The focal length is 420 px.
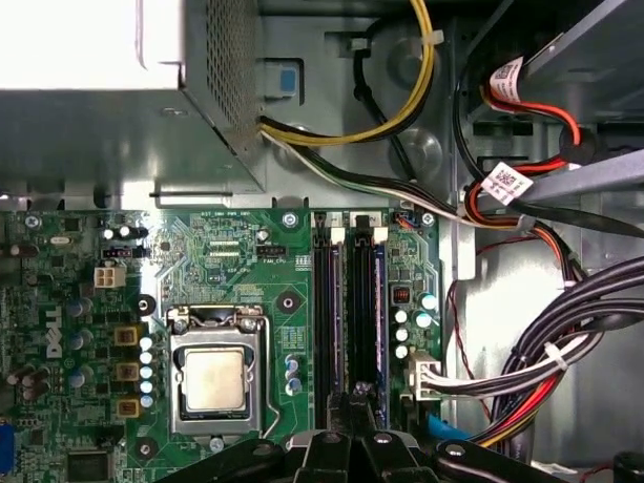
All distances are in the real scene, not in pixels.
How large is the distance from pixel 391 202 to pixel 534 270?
0.311 feet

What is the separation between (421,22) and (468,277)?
0.131 meters

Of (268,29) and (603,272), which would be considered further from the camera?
(268,29)

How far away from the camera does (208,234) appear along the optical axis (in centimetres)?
21.7

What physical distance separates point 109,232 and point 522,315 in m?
0.229

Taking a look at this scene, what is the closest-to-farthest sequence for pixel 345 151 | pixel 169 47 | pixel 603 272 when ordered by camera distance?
pixel 169 47, pixel 603 272, pixel 345 151

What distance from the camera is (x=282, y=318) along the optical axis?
0.713 feet

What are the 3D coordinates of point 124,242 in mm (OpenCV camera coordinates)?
(-102, 0, 215)

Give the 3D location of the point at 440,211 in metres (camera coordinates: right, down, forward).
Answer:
(0.060, -0.015, 0.209)

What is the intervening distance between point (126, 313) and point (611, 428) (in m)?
0.285

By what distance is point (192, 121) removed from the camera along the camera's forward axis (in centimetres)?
9.7

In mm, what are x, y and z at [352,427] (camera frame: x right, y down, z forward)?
(9, 53, 117)

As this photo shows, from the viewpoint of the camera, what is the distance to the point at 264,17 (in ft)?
0.761

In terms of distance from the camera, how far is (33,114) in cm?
9.1

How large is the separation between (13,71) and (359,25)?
0.196m

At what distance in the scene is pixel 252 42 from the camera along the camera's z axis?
18.3 cm

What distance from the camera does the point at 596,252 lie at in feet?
0.590

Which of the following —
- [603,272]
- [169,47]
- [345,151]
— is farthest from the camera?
[345,151]

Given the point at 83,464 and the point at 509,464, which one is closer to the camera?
the point at 509,464

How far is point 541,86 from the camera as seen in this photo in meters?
0.175

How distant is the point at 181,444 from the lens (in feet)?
0.703

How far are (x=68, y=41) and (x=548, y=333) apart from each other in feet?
0.608

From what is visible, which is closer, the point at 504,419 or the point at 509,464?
the point at 509,464
